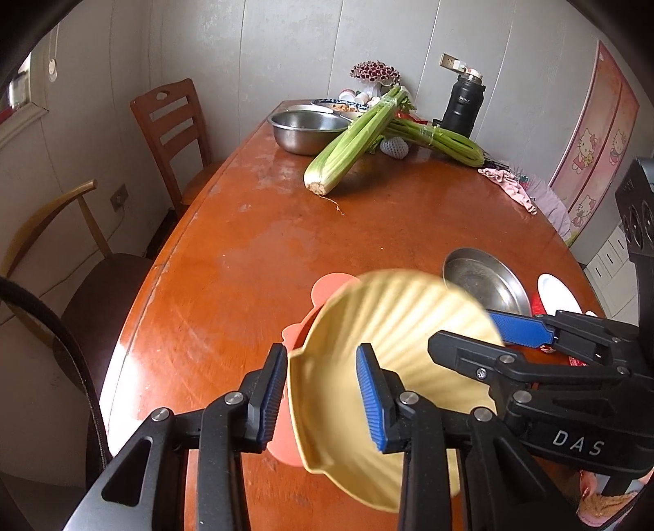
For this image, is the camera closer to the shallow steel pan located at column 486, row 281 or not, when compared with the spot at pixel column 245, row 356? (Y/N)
N

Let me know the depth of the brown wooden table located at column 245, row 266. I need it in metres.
Somewhere near 0.251 metres.

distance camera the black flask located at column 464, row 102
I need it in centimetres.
Its depth is about 49.7 centimetres.

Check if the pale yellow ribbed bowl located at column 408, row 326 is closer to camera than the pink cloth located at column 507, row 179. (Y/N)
Y

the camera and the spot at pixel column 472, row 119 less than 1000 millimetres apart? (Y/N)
Y

